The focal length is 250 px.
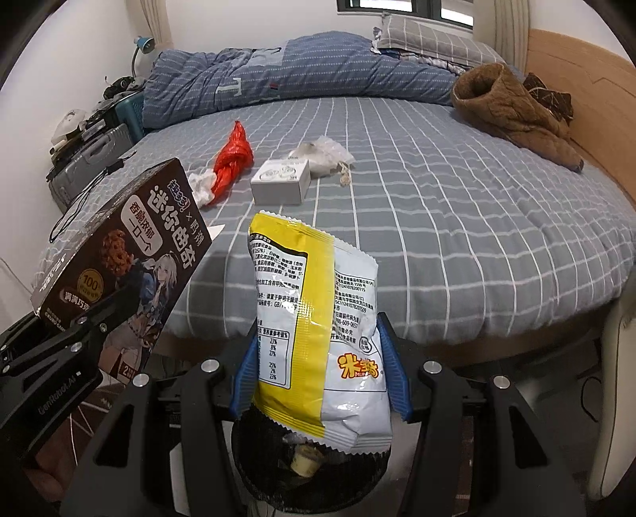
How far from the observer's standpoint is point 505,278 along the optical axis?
232 millimetres

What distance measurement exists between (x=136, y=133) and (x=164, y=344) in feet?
3.62

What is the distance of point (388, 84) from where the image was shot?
0.77 metres

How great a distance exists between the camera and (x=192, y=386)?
6.2cm

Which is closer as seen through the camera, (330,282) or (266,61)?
(330,282)

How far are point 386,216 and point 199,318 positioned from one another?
0.832 feet

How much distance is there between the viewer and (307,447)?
47.9 cm

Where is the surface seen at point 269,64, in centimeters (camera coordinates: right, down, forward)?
(-22.1, -79.2, 74.7)

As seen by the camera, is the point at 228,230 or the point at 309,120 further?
the point at 309,120

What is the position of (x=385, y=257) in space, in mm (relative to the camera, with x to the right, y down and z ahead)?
(64, -3, 250)

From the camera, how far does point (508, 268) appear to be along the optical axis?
9.34 inches

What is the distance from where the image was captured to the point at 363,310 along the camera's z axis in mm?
103

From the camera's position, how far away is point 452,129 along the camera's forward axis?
55.6 cm

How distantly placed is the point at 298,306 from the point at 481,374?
646 mm

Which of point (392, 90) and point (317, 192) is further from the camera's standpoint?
point (392, 90)

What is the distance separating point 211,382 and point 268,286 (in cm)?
4.6

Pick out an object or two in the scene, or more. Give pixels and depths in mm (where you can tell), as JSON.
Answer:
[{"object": "folded quilt", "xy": [278, 84], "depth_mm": 792}, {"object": "dark bin", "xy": [310, 469], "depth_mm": 427}, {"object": "brown coat", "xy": [517, 115]}, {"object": "yellow-and-white bag", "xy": [318, 342], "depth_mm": 89}, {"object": "clear bag", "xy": [326, 155]}, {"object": "white box", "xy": [280, 183], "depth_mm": 311}]

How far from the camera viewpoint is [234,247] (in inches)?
10.86
